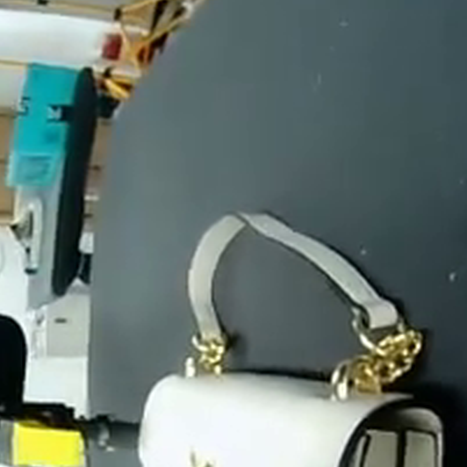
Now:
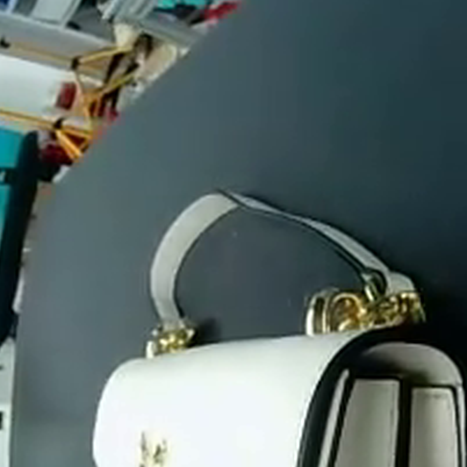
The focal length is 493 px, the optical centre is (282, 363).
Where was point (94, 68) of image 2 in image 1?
[138, 17]
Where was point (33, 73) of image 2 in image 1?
[75, 27]
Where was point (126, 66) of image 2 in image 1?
[172, 11]
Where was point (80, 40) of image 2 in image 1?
out of view
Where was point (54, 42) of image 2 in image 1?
out of view
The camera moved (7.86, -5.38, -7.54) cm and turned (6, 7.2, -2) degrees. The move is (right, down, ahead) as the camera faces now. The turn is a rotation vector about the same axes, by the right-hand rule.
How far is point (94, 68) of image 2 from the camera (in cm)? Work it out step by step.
Same point in image 1: (138, 17)
Lens distortion: too large to triangulate
Estimated depth ~ 297.9 cm
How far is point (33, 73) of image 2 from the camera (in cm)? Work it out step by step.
Same point in image 1: (75, 27)
Lens distortion: too large to triangulate
Estimated depth ~ 278.8 cm
